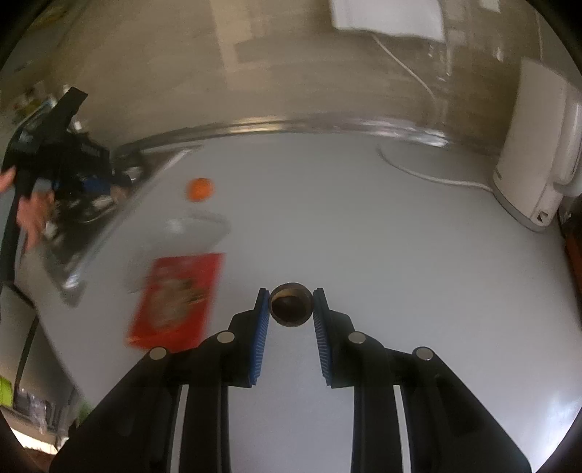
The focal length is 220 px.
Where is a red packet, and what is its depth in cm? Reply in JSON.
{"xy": [179, 298], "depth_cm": 20.4}
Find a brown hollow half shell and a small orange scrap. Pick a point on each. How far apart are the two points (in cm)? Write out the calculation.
Brown hollow half shell: at (291, 309), depth ≈ 11.7 cm
Small orange scrap: at (198, 189), depth ≈ 30.4 cm
Offset in the image plane ≈ 17.5 cm
Depth offset = 30.4 - 11.7 = 18.7 cm
Distance = √(offset in the image plane² + depth offset²) = √(17.5² + 18.7²) = 25.6 cm
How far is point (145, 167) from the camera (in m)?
0.417
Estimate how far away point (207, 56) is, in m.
0.350
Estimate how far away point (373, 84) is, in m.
0.332
